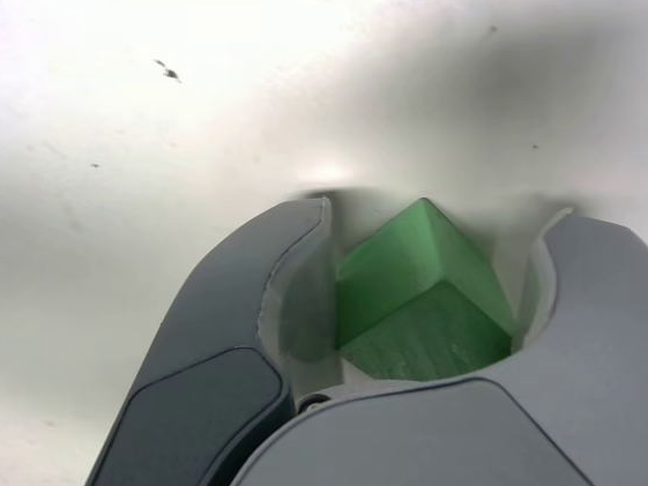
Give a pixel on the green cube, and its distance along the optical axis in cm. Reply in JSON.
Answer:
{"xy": [410, 326], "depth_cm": 11.4}

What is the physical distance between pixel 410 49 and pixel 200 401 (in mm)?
101

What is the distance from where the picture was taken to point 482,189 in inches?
5.53

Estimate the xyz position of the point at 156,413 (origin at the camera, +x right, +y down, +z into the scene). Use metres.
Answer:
(-0.025, 0.026, 0.067)

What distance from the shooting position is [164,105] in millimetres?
137

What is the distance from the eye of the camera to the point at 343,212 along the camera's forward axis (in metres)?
0.151

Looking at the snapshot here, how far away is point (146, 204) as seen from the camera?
6.22 inches

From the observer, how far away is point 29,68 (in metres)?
0.135

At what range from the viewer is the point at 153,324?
19.2 centimetres

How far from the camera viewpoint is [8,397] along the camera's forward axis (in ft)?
0.775

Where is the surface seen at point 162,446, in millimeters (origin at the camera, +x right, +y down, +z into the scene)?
(-23, 29, 63)

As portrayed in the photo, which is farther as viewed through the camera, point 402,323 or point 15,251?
point 15,251

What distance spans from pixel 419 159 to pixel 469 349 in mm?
58

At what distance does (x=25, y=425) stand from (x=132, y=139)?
200mm

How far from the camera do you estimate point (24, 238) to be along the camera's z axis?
0.173m

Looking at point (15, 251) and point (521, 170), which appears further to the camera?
point (15, 251)

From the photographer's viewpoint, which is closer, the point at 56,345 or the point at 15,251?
the point at 15,251

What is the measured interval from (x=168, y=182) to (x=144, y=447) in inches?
4.13
